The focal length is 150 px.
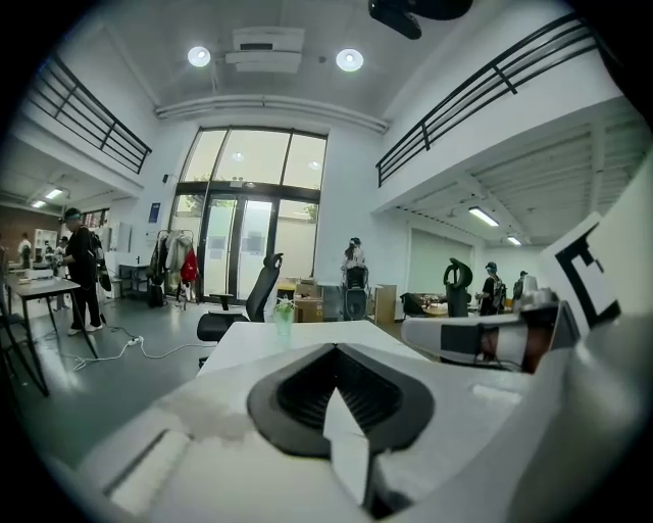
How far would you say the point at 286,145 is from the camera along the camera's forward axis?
10.390ft

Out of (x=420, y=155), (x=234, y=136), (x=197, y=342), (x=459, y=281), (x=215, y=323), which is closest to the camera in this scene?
(x=459, y=281)

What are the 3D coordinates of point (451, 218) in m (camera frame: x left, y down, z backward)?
(-3.133, -1.206, -3.304)

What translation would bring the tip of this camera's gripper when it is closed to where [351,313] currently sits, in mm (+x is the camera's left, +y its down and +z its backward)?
(-330, 726, -2287)

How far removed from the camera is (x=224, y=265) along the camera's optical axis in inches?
117.43

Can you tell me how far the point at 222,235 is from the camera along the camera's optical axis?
2.953 metres

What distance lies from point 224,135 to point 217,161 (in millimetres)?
847

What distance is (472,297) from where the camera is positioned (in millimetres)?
4148

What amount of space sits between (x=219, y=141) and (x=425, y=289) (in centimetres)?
666.3

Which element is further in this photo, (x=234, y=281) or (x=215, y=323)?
(x=234, y=281)

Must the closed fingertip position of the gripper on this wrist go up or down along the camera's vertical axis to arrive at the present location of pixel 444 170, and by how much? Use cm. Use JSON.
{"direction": "up", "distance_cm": 128.5}

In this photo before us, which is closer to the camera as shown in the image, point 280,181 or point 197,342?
point 197,342

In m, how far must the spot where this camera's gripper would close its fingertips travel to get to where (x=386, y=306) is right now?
3.620

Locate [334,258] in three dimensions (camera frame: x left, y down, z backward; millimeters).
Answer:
(-79, -117, -3191)

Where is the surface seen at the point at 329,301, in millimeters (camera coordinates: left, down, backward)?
(26, 738, -2992)

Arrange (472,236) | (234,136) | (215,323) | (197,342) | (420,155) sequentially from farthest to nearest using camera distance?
(472,236) > (234,136) > (420,155) > (197,342) > (215,323)

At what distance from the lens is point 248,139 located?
296.5 cm

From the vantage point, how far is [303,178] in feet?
10.746

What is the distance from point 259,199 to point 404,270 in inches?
147.53

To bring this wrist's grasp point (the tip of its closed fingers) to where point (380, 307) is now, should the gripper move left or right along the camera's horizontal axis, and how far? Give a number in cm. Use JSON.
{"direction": "right", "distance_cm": 111.5}

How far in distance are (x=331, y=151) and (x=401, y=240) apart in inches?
105.58

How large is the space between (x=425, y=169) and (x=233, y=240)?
12.504ft

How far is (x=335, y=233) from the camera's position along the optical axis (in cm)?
318.1

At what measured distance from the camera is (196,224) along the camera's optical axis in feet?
9.132

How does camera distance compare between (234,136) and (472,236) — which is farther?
(472,236)

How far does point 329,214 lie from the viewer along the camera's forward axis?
3.144 m

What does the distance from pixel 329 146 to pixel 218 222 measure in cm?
305.0
